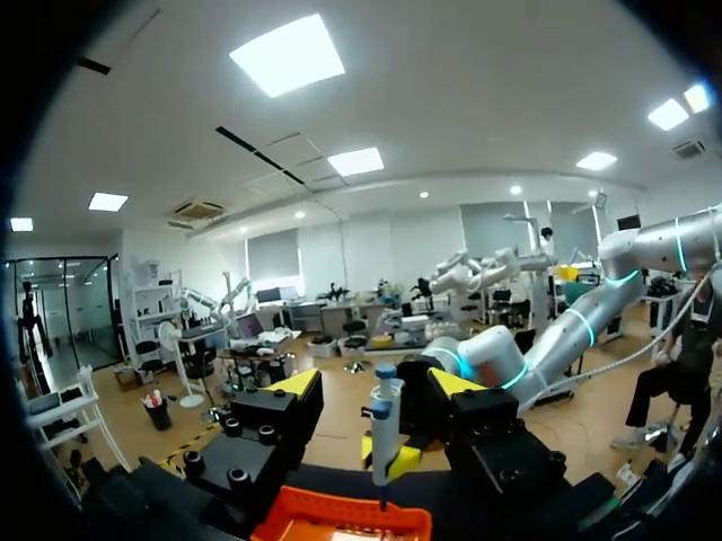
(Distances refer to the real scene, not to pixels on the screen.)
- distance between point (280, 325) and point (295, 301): 0.63 m
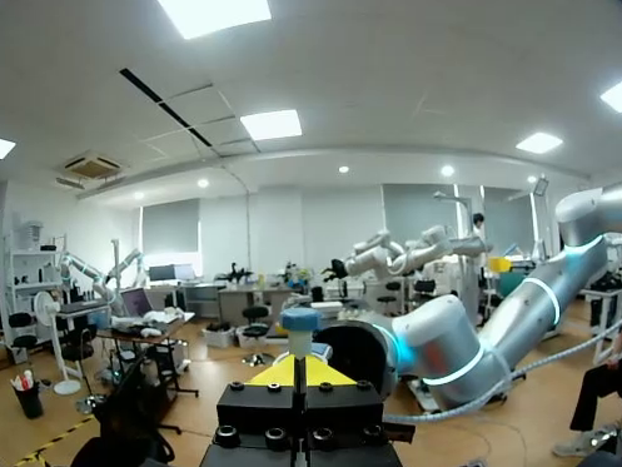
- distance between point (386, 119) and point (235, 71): 1.72 m
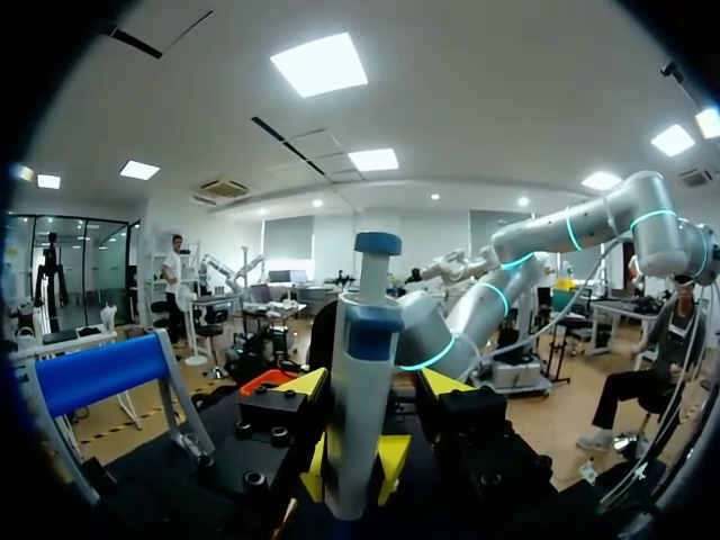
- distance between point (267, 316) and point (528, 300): 2.44 m
